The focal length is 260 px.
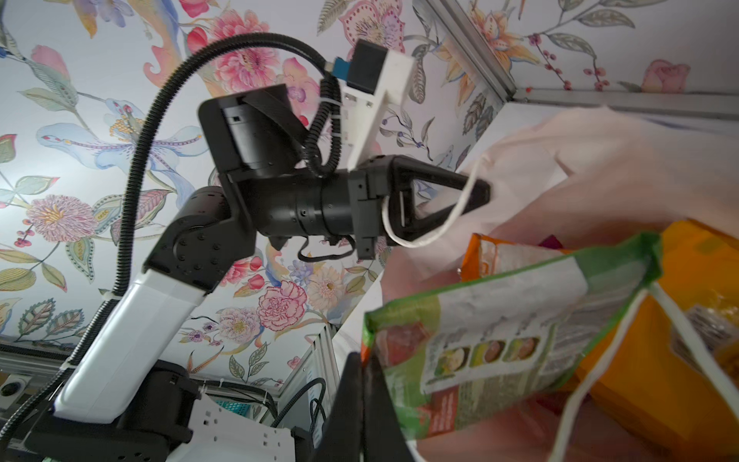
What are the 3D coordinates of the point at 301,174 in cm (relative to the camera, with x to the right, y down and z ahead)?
(-5.3, -3.8, 23.4)

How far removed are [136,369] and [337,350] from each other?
0.494 metres

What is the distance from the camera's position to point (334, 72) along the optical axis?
0.196m

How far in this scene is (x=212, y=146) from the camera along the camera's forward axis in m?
0.197

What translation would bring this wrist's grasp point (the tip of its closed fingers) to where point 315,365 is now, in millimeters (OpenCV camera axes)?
(-122, 334, 627)

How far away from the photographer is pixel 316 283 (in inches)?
27.73

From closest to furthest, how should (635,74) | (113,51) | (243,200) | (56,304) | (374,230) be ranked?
(374,230)
(243,200)
(635,74)
(113,51)
(56,304)

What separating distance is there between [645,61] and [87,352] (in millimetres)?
727

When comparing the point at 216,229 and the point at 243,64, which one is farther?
the point at 243,64

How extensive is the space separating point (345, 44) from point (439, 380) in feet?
1.777

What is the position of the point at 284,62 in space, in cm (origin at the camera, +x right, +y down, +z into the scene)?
(-14.0, -27.2, 47.9)

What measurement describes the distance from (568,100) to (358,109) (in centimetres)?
49.2

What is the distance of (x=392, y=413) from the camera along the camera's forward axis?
0.065 meters

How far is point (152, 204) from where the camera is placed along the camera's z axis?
515 mm

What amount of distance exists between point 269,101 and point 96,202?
0.528 metres

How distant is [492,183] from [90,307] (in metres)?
0.801

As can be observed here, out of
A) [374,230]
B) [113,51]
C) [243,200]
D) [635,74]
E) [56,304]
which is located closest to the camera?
[374,230]

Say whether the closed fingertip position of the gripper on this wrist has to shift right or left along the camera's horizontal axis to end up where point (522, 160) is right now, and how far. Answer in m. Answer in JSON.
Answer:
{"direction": "right", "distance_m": 0.121}

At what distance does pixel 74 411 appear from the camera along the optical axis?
237 mm

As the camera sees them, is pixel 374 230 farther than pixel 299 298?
No

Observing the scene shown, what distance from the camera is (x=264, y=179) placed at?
0.229m

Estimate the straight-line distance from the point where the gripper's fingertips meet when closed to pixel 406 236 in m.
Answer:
0.130

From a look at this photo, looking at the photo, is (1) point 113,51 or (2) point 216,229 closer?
(2) point 216,229

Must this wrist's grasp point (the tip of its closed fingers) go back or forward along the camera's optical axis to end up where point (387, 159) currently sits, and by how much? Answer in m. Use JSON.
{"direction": "forward", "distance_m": 0.106}

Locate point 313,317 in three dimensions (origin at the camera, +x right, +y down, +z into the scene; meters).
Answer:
(-0.134, 0.267, 0.748)

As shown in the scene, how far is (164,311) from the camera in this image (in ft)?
0.743

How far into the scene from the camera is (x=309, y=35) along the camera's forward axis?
473 mm
